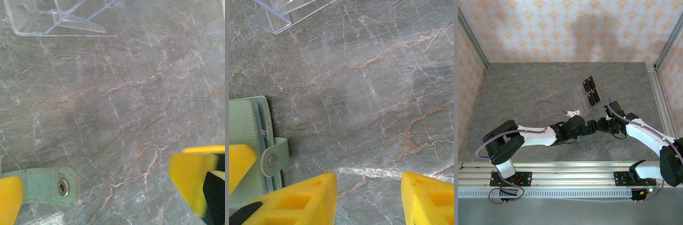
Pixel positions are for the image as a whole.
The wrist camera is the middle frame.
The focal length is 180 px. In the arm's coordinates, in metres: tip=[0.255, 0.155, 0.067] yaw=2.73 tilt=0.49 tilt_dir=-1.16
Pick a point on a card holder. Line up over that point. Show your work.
Card holder: at (239, 140)
Going straight down, the gripper lands at: (392, 148)
Error right in the picture ~ -0.137 m
Error up in the picture ~ -0.002 m
Picture right, in the arm's axes = (cos(yaw), sin(yaw)) = (cos(2.73), sin(2.73)) = (-0.916, 0.400)
Picture up, in the arm's axes = (-sin(yaw), cos(yaw)) = (-0.400, -0.916)
Move = error right * picture right + error up * picture up = -0.137 * (-0.916, 0.400) + (-0.002) * (-0.400, -0.916) = (0.126, -0.053) m
Target = tip + move = (0.255, 0.155) + (0.126, -0.053) = (0.381, 0.102) m
Length of the move = sqrt(0.126**2 + (-0.053)**2) = 0.137 m
Lined up to begin with (within 0.02 m)? 0.137 >= 0.02, so no
